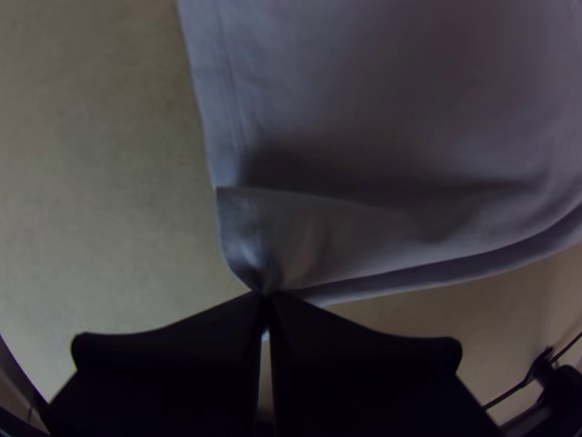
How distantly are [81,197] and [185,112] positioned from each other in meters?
0.080

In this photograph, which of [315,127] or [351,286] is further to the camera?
[351,286]

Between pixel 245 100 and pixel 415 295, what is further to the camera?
pixel 415 295

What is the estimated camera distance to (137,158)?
0.416 ft

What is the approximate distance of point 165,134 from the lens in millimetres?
125

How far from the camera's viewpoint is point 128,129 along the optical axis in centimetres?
12.3

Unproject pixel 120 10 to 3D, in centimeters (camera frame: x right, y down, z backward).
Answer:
(-9.4, -12.1, -10.4)

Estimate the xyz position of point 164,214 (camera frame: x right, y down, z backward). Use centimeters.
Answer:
(-6.5, -0.2, -13.5)

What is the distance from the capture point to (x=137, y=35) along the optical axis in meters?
0.110

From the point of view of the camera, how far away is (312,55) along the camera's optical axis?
0.390ft

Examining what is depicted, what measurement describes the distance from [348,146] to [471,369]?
0.702 feet

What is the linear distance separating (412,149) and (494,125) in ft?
0.214

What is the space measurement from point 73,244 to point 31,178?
0.056 meters

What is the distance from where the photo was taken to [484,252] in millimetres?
151

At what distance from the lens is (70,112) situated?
0.116 meters

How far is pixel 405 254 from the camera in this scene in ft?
0.481

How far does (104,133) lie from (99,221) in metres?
0.050

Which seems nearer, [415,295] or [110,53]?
[110,53]

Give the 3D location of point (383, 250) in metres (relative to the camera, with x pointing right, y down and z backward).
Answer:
(0.050, 0.017, -0.145)

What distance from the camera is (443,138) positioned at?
0.134 m

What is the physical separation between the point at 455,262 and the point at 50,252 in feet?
0.864
